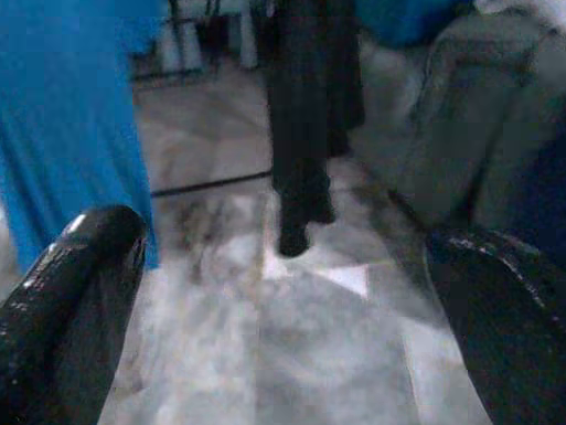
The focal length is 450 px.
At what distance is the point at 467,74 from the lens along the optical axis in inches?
34.59

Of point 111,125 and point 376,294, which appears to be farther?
point 376,294

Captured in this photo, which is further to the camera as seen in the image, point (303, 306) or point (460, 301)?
point (303, 306)

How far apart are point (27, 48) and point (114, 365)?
1.785 ft

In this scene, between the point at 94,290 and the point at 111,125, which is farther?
the point at 111,125

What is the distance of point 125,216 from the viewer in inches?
3.57

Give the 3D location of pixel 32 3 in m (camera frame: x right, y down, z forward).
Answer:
(-0.286, -0.239, 0.489)

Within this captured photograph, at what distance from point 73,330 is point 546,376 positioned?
7.1cm

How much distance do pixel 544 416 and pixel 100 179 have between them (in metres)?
0.673

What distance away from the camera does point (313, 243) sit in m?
1.092

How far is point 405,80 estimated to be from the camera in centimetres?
97.7

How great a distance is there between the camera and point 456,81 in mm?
903

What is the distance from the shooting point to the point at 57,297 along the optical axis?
2.52 inches

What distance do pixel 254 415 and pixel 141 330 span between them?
0.925 ft

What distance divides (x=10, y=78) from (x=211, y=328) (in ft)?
1.924

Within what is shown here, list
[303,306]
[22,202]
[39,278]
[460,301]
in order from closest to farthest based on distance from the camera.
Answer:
1. [39,278]
2. [460,301]
3. [22,202]
4. [303,306]

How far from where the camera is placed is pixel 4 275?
0.960 metres

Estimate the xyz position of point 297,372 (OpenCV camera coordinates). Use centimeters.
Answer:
(2.5, 30.3, 84.7)

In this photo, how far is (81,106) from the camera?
588 mm

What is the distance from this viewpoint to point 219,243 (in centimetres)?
107.3

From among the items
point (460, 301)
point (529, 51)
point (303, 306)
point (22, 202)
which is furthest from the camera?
point (303, 306)

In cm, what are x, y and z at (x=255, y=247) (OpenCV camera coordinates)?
(-6.9, 8.5, 106.9)

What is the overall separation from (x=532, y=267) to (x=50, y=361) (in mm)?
76
